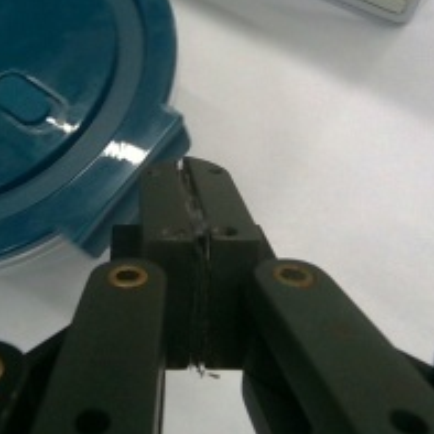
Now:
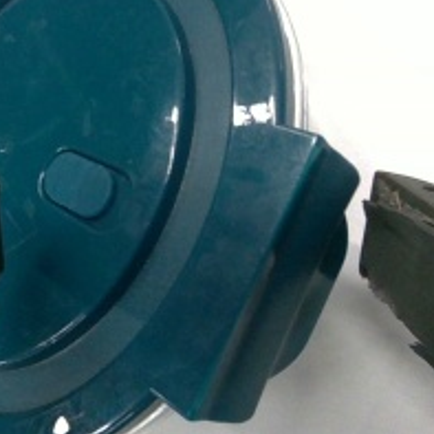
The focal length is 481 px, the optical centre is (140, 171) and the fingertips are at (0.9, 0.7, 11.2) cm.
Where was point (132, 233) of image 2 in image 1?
[57, 138]
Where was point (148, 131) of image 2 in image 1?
[82, 81]
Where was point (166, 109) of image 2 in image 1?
[97, 72]
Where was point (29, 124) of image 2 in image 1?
out of view
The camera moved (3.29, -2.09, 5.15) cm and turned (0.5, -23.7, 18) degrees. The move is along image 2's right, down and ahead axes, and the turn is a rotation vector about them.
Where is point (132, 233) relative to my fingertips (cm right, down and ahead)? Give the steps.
In image 1: (57, 138)
Lens distortion: small
Without the rotation = (57, 138) rotated by (-0.5, 23.7, -18) degrees = (250, 138)
Shift in x = 250 − 132 = 118 px
Pixels from centre = 250 − 140 = 110 px
Depth = (focal length × move right − pixels from centre × move ahead) ÷ shift = (481 × 3.29 − 110 × 5.15) ÷ 118 = (1582.49 − 566.5) ÷ 118 = 1015.99 ÷ 118 = 8.6 cm
Right of the camera = (x − centre x) × depth ÷ focal length = (132 − 140) × 8.6 ÷ 481 = -0.1 cm
Down from the camera = (y − centre y) × depth ÷ focal length = (233 − 171) × 8.6 ÷ 481 = 1.1 cm
From the fingertips = (right, down, depth) − fingertips = (-0.1, 1.1, 8.6) − (0.9, 0.7, 11.2) = (-1.0, 0.4, -2.6) cm
Between the fingers? maybe
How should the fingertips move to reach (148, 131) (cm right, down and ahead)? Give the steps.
In image 1: (82, 81)
Lens distortion: small
Without the rotation = (82, 81) rotated by (-0.5, 23.7, -18) degrees = (256, 74)
Shift in x = 256 − 148 = 108 px
Pixels from centre = 256 − 140 = 116 px
Depth = (focal length × move right − pixels from centre × move ahead) ÷ shift = (481 × 3.29 − 116 × 5.15) ÷ 108 = (1582.49 − 597.4) ÷ 108 = 985.09 ÷ 108 = 9.1 cm
Right of the camera = (x − centre x) × depth ÷ focal length = (148 − 140) × 9.1 ÷ 481 = 0.2 cm
Down from the camera = (y − centre y) × depth ÷ focal length = (131 − 171) × 9.1 ÷ 481 = -0.8 cm
From the fingertips = (right, down, depth) − fingertips = (0.2, -0.8, 9.1) − (0.9, 0.7, 11.2) = (-0.7, -1.5, -2.1) cm
Between the fingers? no
